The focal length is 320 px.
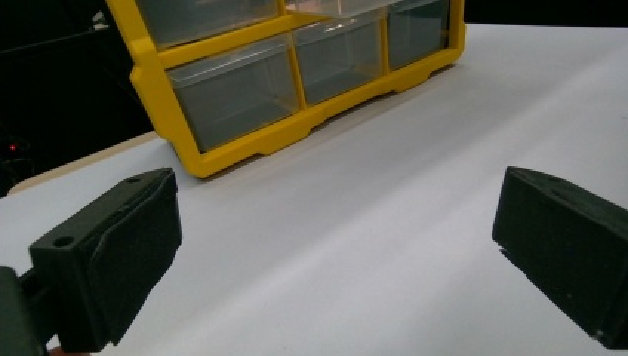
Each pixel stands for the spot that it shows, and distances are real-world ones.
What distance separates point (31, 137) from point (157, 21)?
1604mm

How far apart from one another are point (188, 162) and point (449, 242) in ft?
0.741

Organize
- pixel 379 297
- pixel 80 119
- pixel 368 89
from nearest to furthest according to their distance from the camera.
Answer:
pixel 379 297, pixel 368 89, pixel 80 119

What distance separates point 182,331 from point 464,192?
211 mm

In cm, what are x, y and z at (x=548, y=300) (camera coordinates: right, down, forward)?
(12.0, 6.2, 16.3)

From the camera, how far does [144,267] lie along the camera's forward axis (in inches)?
2.96

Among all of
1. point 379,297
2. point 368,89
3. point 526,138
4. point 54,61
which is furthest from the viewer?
point 54,61

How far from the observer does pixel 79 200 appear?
0.325 m

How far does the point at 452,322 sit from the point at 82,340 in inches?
6.26

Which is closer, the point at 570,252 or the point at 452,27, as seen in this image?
the point at 570,252

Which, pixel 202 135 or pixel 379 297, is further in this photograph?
pixel 202 135

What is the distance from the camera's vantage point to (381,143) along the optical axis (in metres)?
0.319

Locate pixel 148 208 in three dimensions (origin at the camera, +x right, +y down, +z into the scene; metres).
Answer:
(-0.039, 0.007, 0.076)

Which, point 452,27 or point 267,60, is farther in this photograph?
point 452,27

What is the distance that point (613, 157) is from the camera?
24.4 centimetres

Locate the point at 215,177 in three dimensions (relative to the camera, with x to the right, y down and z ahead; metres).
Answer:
(-0.097, -0.001, 0.317)

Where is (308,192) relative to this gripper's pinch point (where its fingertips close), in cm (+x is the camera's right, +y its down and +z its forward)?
(-1.4, 1.0, 16.1)

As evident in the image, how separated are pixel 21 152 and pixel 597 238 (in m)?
1.901

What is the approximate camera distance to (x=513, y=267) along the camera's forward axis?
0.182 meters

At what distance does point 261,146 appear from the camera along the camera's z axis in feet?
1.071

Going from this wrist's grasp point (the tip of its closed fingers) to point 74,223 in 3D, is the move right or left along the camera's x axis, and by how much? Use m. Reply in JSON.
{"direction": "left", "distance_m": 0.058}

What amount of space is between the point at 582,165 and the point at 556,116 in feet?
0.279

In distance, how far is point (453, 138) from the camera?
30.4 cm

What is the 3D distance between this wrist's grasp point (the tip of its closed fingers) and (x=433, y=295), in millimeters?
106

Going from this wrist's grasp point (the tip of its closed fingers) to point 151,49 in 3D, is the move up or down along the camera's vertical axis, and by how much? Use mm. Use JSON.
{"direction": "up", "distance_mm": 101}

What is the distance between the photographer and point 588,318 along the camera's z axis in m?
0.068

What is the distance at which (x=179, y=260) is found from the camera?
23.2 centimetres
